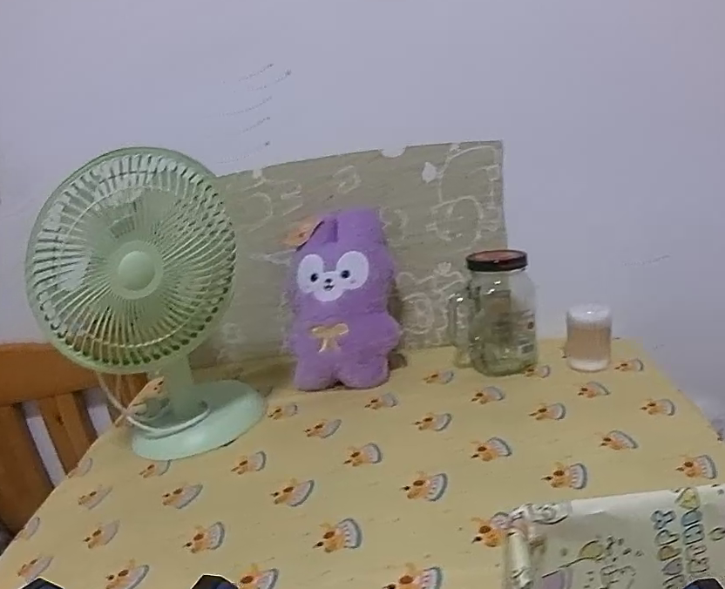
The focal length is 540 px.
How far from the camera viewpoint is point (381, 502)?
15.80 inches

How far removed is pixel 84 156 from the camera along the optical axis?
0.720 metres

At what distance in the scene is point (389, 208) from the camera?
2.285 feet

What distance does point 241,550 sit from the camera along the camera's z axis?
1.213 feet

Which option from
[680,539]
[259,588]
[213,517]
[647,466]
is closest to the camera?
[680,539]

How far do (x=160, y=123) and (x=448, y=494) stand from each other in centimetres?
61.9

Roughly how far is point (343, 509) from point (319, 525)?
0.086 ft

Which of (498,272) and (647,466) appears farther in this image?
(498,272)

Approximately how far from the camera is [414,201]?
0.691 m

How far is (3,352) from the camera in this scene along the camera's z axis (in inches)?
30.74

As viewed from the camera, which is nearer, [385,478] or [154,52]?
[385,478]

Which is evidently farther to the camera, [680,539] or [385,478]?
[385,478]

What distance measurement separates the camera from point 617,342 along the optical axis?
0.660 m

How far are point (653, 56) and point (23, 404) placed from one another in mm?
1120

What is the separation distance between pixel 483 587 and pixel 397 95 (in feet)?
1.890

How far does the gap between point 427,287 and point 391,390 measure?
0.544ft

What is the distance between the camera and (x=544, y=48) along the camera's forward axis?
0.622 m

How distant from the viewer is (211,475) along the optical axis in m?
0.490

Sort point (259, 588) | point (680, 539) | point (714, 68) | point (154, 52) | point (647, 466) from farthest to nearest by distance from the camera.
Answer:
point (154, 52) → point (714, 68) → point (647, 466) → point (259, 588) → point (680, 539)

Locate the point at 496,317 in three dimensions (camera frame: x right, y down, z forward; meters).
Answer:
(0.151, 0.024, 0.598)

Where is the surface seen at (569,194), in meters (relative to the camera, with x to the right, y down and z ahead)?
(0.261, -0.140, 0.661)

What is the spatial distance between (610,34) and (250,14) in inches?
18.27

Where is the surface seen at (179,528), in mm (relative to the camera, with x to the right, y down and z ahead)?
(-163, 187, 409)
